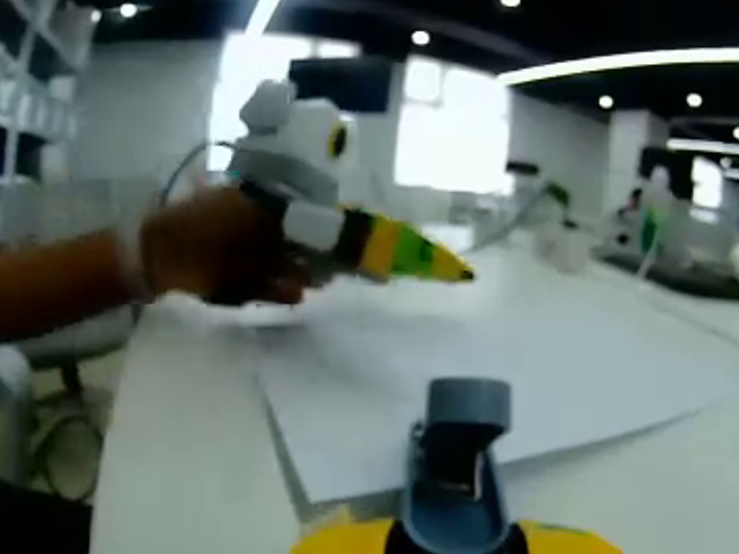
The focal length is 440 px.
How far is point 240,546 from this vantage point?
112mm

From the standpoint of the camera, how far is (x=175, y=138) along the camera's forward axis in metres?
4.21

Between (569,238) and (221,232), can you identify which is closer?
(221,232)

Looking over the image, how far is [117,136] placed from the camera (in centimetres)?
398.2

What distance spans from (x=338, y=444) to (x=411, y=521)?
2.87 inches

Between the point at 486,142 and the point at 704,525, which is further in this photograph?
the point at 486,142

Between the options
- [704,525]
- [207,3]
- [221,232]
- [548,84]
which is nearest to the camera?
[704,525]

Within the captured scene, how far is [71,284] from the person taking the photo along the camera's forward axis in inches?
11.19

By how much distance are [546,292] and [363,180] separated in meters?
4.46

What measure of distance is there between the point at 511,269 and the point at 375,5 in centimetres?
415.2

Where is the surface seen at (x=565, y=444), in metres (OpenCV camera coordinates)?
(0.084, 0.073, 0.168)

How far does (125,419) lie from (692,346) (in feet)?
1.34

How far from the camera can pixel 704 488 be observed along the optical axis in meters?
0.12

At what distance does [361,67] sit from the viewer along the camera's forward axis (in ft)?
7.50

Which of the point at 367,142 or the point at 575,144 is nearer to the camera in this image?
the point at 367,142

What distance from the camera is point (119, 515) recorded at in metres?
0.12

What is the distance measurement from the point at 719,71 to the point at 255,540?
5.89 meters

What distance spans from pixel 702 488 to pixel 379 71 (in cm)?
248.9

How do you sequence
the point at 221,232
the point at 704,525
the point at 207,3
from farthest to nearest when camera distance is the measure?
the point at 207,3, the point at 221,232, the point at 704,525

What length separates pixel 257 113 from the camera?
281 mm

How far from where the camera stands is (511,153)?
5.39 metres

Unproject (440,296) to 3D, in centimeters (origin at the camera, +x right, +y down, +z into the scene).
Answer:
(6.9, 1.9, 42.9)

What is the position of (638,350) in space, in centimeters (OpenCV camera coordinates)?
(20.5, 5.4, 29.2)
